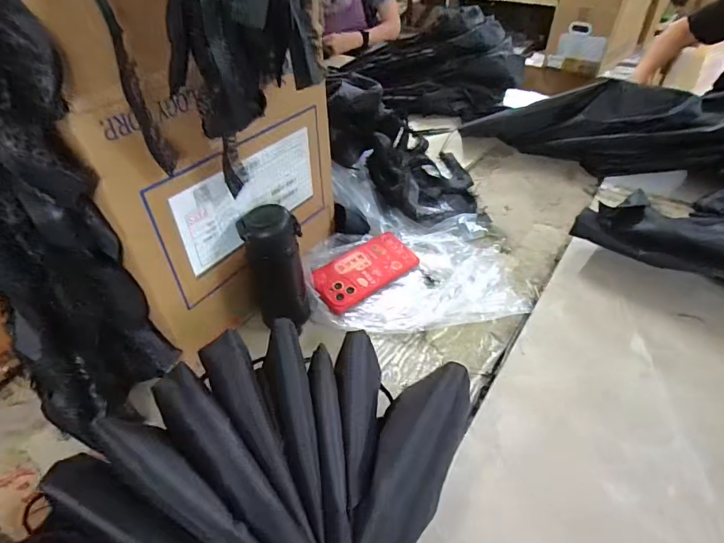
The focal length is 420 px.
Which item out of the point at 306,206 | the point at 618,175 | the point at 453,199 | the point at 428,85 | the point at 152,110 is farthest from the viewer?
the point at 428,85

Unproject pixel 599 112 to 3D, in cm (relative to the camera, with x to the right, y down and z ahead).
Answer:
(44.5, -29.7, 79.5)

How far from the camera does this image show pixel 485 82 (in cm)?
99.6

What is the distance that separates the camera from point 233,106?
1.211 ft

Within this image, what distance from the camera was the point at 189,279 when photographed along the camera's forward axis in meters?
0.462

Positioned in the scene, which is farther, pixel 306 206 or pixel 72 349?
pixel 306 206

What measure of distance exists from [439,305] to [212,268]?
0.294 meters

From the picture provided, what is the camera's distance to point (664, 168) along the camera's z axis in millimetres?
786

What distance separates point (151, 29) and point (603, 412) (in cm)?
56.0

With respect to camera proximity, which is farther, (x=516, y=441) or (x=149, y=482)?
(x=516, y=441)

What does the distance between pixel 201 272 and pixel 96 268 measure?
106mm

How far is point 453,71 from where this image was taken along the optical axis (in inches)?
38.88

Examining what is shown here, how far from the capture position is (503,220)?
2.407 feet

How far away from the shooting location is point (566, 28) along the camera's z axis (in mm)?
1831

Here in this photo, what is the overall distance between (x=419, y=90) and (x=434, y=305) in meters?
0.654

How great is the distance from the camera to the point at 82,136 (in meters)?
0.328

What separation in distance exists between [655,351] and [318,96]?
1.673 ft

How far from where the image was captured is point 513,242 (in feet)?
2.274

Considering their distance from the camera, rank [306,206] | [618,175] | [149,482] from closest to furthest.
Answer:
[149,482] < [306,206] < [618,175]

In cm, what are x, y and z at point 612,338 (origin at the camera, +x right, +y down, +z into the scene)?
(30.7, 8.2, 52.0)

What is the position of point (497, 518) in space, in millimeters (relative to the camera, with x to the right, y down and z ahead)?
(118, 215, 368)

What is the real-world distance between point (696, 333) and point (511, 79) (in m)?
0.725

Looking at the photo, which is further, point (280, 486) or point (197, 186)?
point (197, 186)
